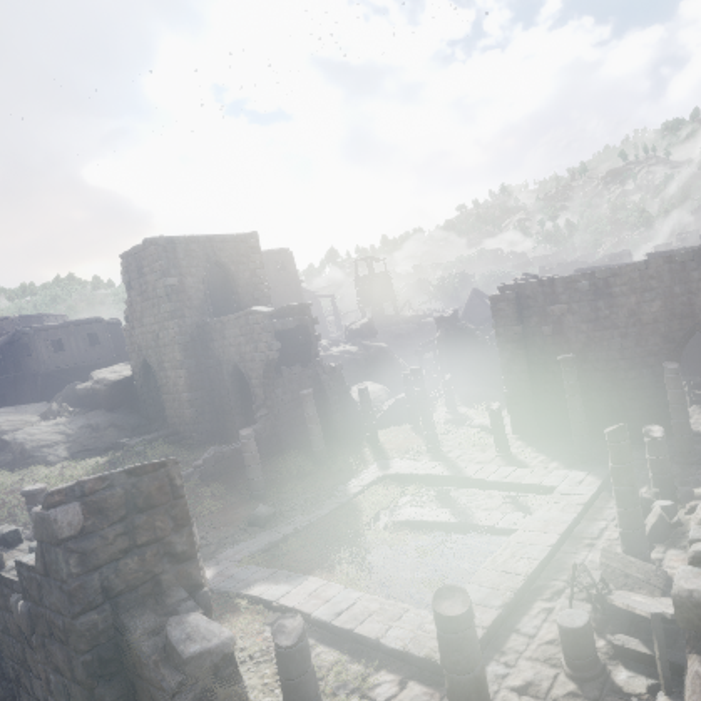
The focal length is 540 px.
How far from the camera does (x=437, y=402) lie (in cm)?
3462

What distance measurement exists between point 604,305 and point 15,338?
37.7 m

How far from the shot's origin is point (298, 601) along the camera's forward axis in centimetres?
1341

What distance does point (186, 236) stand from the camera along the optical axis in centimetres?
2855

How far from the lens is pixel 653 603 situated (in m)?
9.47

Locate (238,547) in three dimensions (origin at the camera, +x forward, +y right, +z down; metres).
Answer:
(17.89, -3.45, 6.27)

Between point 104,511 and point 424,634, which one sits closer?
point 104,511

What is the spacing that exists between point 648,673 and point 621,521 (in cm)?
341

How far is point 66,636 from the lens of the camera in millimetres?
5688

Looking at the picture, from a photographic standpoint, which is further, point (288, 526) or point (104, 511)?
point (288, 526)

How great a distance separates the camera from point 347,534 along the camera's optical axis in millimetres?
17756

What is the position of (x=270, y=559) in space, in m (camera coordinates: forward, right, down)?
(16.98, -2.33, 6.35)

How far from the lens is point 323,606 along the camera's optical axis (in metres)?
12.9

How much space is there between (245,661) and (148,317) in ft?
69.4

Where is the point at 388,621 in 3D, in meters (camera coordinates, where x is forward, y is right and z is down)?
(11.74, 0.90, 5.82)

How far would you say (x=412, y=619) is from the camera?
1160 cm

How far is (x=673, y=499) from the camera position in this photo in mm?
13781

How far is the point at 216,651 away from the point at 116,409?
2962 cm

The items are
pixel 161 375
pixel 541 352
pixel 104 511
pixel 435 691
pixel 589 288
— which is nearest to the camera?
pixel 104 511

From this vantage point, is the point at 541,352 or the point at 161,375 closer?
the point at 541,352

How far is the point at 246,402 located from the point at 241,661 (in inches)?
739

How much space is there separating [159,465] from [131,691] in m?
2.15

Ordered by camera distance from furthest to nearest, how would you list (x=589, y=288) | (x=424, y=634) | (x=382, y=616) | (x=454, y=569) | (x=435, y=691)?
(x=589, y=288) > (x=454, y=569) > (x=382, y=616) > (x=424, y=634) > (x=435, y=691)
